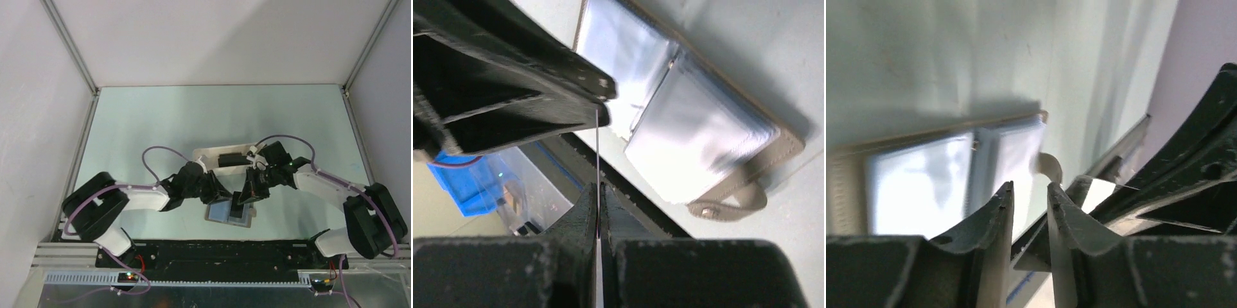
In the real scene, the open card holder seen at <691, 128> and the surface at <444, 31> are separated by 5 in, point to point.
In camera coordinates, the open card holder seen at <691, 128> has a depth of 7 in.
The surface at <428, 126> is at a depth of 5 in.
